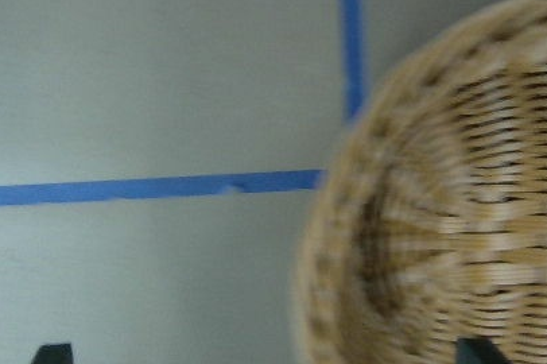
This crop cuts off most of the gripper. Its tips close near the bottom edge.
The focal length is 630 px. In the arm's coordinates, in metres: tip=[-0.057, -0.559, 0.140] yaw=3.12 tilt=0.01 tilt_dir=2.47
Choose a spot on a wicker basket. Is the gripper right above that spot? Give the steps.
Wicker basket: pixel (478, 208)
Where the gripper would land: (236, 211)
Offset right in the picture ≈ 0.111 m
Offset up in the picture ≈ 0.002 m
Picture right, in the arm's axes = (cos(yaw), sin(yaw)) = (cos(3.12), sin(3.12)) = (-1.000, 0.022)
Picture up, in the arm's axes = (-sin(yaw), cos(yaw)) = (-0.022, -1.000)
Move = offset right × picture right + offset up × picture up = 0.111 × (-1.000, 0.022) + 0.002 × (-0.022, -1.000) = (-0.111, 0.000) m
New position = tip + move = (-0.057, -0.559) + (-0.111, 0.000) = (-0.168, -0.559) m
Length of the move = √((-0.111)² + 0.000²) = 0.111 m
Lined up (within 0.02 m)? 0.111 ≥ 0.02, so no
